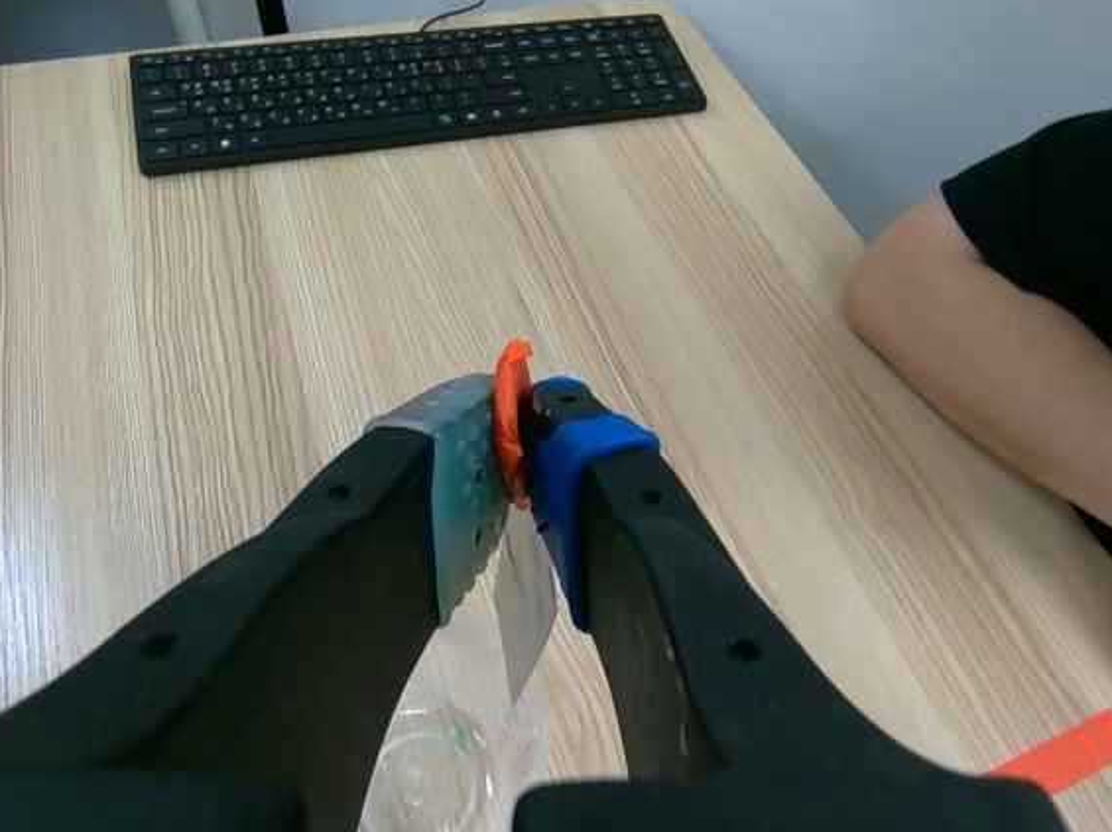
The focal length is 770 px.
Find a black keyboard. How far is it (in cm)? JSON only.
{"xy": [237, 107], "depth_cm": 53.2}
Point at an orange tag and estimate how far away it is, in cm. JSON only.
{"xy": [1085, 748], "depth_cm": 36.8}
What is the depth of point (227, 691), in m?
0.063
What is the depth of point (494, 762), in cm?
33.5
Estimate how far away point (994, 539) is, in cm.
42.8
